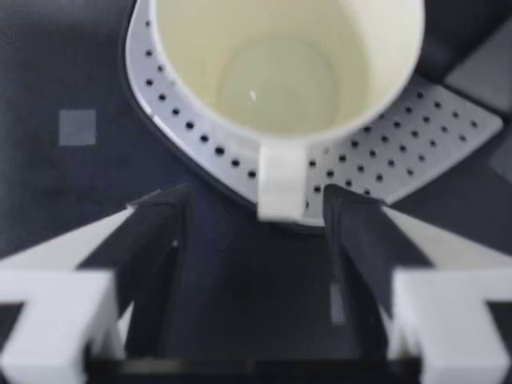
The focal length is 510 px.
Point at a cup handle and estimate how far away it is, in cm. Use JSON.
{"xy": [283, 160], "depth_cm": 15.2}
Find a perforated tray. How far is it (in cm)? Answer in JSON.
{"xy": [433, 128], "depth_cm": 23.0}
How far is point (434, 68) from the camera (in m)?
0.23
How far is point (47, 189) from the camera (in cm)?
26.1
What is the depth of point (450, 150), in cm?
22.9
